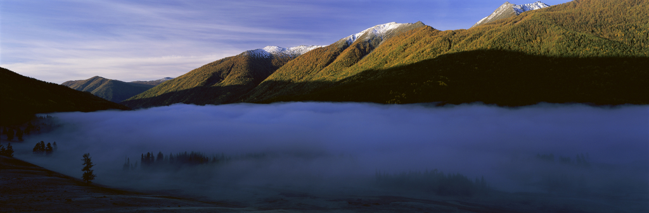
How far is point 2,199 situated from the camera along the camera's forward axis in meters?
58.1

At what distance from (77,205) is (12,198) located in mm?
17244

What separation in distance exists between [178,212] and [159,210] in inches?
290

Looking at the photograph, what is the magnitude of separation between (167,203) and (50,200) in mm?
22942

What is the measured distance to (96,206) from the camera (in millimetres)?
58094

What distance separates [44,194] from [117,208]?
2739 cm

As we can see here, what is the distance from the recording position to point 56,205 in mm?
55406

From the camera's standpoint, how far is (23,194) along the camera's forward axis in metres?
65.5

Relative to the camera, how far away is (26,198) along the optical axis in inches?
2391

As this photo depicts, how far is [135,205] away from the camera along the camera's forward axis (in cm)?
6538

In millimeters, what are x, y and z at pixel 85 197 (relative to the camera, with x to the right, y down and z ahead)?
(-56418, 21521, 67875)

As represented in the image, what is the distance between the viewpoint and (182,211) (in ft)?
185

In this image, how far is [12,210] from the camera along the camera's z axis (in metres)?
48.2

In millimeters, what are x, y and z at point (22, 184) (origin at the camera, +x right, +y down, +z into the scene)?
(-82361, 21433, 78500)

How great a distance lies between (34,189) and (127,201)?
3010 cm

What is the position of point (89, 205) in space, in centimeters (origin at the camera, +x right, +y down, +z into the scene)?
(-4688, 1974, 5747)

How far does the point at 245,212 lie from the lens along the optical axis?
251 ft
